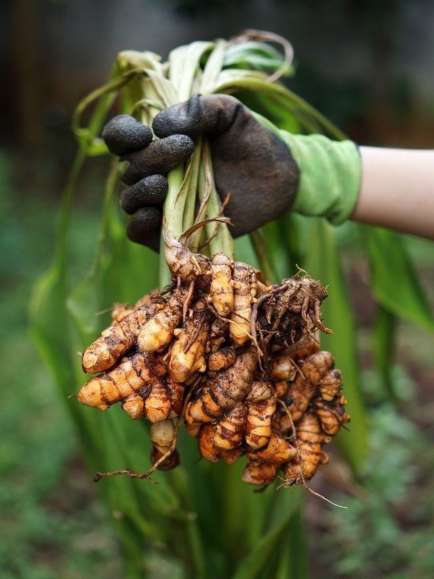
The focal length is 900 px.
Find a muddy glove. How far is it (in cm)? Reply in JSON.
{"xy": [235, 162], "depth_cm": 63.8}
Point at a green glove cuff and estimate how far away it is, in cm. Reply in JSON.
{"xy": [323, 174], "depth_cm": 64.9}
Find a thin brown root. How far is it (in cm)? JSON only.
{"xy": [300, 461], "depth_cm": 54.1}
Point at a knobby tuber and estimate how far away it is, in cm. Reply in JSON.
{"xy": [224, 368], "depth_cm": 53.1}
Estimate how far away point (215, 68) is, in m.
0.668
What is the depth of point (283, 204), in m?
0.646
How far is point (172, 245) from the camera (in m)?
0.547
